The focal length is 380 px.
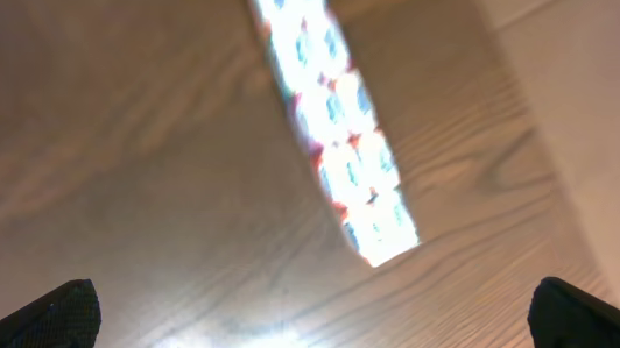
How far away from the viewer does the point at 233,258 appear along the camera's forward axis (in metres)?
0.37

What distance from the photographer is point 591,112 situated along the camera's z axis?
350mm

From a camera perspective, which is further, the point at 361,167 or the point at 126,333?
the point at 126,333

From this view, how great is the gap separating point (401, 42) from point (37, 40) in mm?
340

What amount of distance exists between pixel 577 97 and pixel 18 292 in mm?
550

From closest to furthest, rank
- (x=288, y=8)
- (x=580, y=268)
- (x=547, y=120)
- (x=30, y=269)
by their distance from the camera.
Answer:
(x=288, y=8) < (x=30, y=269) < (x=547, y=120) < (x=580, y=268)

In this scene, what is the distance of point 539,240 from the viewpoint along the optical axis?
17.03 inches

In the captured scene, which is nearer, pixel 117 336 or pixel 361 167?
pixel 361 167

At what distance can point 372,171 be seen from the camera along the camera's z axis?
32.3 cm

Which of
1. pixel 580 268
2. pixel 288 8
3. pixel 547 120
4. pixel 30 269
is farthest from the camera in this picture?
pixel 580 268

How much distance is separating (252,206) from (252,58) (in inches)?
5.67

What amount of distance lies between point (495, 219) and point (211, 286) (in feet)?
1.04

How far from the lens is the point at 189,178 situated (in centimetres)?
36.3

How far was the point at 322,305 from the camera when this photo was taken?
1.279 feet

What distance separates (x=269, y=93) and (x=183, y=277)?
0.20 m

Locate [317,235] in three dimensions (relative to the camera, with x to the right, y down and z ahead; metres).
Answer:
(0.008, 0.063, 0.386)

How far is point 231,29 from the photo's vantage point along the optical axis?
364mm

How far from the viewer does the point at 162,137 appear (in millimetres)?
357

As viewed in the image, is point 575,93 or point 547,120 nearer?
point 575,93

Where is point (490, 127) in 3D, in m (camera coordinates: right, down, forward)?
(0.202, -0.052, 0.415)

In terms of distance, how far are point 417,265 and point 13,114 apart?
41.2 centimetres

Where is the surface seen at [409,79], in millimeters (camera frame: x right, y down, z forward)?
(106, -100, 396)

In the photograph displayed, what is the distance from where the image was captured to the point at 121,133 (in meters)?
0.35
